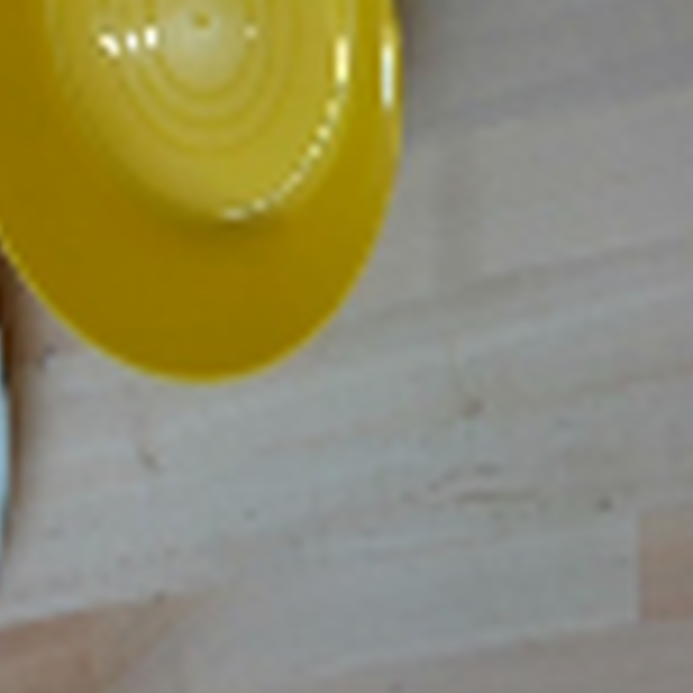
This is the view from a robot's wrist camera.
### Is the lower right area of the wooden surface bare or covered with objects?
Bare

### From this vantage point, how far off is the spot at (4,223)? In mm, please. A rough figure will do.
about 323 mm

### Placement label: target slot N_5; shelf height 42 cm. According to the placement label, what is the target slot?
N_5

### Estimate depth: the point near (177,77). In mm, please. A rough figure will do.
about 339 mm

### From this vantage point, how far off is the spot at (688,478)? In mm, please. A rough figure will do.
about 386 mm

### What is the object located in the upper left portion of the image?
It is a glossy yellow round dish, resembling a plate or shallow bowl.

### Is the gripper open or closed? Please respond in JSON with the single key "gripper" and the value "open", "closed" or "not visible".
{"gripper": "not visible"}

